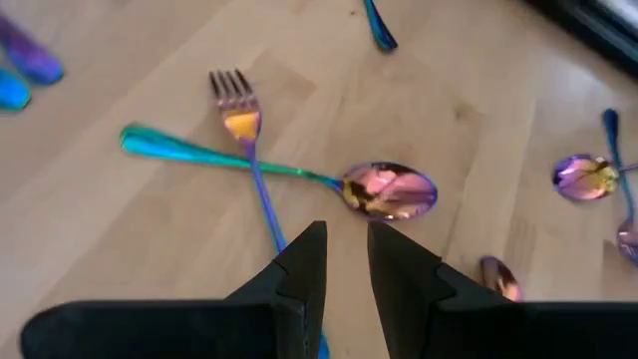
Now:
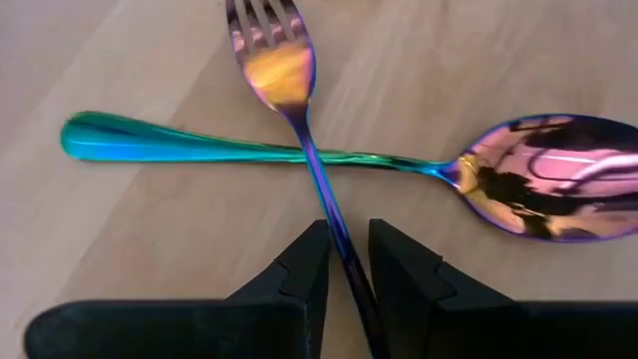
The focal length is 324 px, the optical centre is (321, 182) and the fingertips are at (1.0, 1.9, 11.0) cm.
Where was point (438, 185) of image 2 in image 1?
[331, 192]
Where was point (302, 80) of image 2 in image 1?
[253, 127]
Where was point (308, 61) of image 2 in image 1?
[257, 118]
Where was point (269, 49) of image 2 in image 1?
[236, 109]
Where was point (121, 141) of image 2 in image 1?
[156, 144]
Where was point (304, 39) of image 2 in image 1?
[255, 107]
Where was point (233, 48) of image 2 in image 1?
[216, 104]
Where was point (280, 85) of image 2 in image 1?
[241, 128]
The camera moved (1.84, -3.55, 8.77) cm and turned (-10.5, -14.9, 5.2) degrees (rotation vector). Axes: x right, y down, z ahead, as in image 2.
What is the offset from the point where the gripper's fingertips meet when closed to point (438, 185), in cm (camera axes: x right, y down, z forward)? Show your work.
Same point in image 1: (331, 192)
Lens distortion: small
Without the rotation = (331, 192) rotated by (10.5, 14.9, -5.2) degrees = (417, 126)
Parallax in y = 126 − 185 = -59 px
Pixels from centre = 126 − 182 = -56 px
Depth = (focal length × move down − pixels from centre × move ahead) / parallax = (324 × (-3.55) − (-56) × 8.77) / (-59) = (-1150.2 − (-491.12)) / (-59) = -659.08 / (-59) = 11.2 cm
Right of the camera = (x − centre x) × depth / focal length = (438 − 321) × 11.2 / 324 = 4.0 cm
Down from the camera = (y − centre y) × depth / focal length = (185 − 182) × 11.2 / 324 = 0.1 cm
Offset = (right, down, depth) − fingertips = (4.0, 0.1, 11.2) − (1.0, 1.9, 11.0) = (3.0, -1.8, 0.2) cm
Would the fingertips close on that exact spot? maybe
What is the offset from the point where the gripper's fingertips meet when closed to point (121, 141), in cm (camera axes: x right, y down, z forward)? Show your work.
Same point in image 1: (156, 144)
Lens distortion: small
Without the rotation = (156, 144) rotated by (10.5, 14.9, -5.2) degrees = (243, 99)
Parallax in x = 243 − 121 = 122 px
Pixels from centre = 243 − 321 = -78 px
Depth = (focal length × move right − pixels from centre × move ahead) / parallax = (324 × 1.84 − (-78) × 8.77) / 122 = (596.16 − (-684.06)) / 122 = 1280.22 / 122 = 10.5 cm
Right of the camera = (x − centre x) × depth / focal length = (121 − 321) × 10.5 / 324 = -6.5 cm
Down from the camera = (y − centre y) × depth / focal length = (141 − 182) × 10.5 / 324 = -1.3 cm
Offset = (right, down, depth) − fingertips = (-6.5, -1.3, 10.5) − (1.0, 1.9, 11.0) = (-7.5, -3.2, -0.5) cm
Would the fingertips close on that exact spot? no
